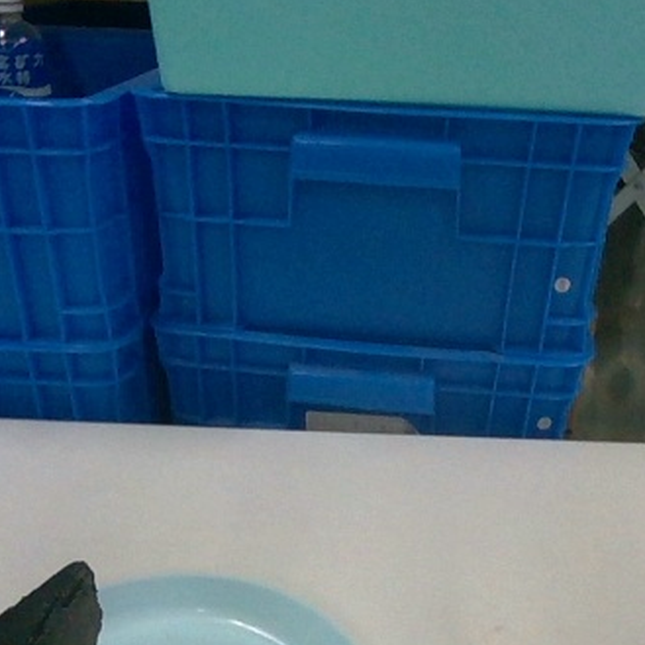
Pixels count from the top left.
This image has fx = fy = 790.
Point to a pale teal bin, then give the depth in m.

418,10, 0.44 m

